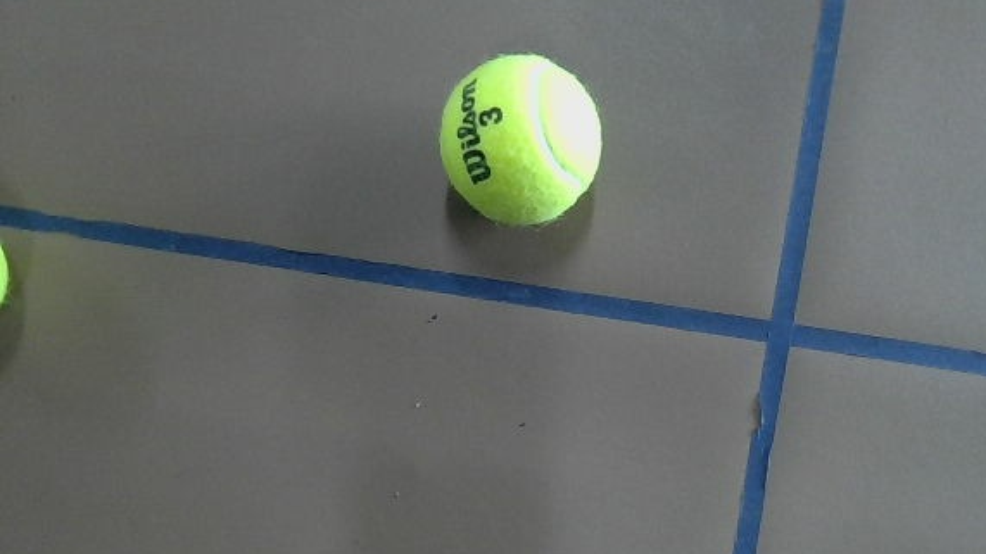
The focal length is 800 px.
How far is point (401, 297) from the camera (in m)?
0.375
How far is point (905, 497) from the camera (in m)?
0.360
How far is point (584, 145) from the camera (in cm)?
31.6
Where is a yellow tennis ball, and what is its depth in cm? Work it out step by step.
Location: (520, 121)
Edges: (520, 54), (520, 225)
Span in the image = 225 - 54 = 171 px
Real span ≈ 6.7 cm
Distance = focal length · real span / span in the image = 800 · 6.7 / 171 = 31.3 cm
